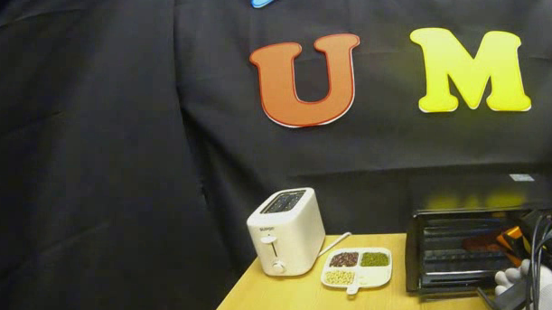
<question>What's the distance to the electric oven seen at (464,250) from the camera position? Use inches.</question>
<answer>It's about 18 inches away.</answer>
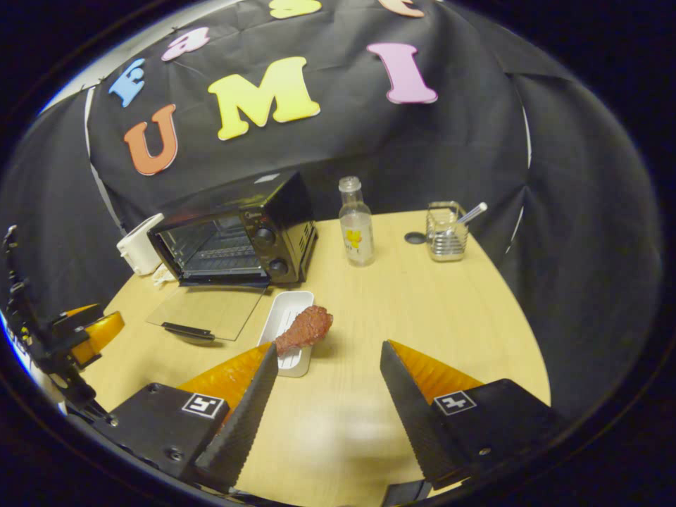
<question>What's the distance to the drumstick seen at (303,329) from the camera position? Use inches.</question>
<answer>It's about 10 inches away.</answer>
